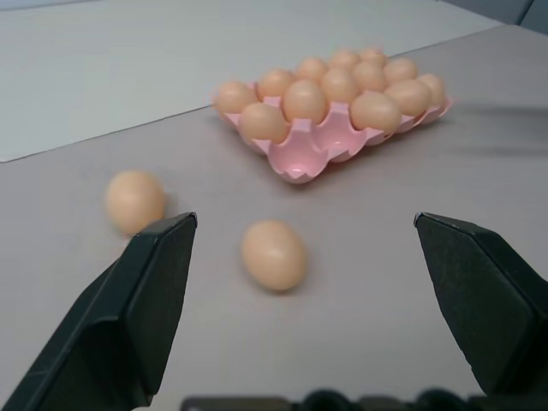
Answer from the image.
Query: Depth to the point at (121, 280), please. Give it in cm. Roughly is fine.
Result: about 6 centimetres
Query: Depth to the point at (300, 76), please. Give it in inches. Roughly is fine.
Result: about 14 inches
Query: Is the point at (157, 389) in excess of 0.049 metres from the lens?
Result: yes
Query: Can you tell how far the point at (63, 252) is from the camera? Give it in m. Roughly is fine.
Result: about 0.22 metres
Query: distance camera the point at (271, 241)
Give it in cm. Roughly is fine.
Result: about 20 centimetres
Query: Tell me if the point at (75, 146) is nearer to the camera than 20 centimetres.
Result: no
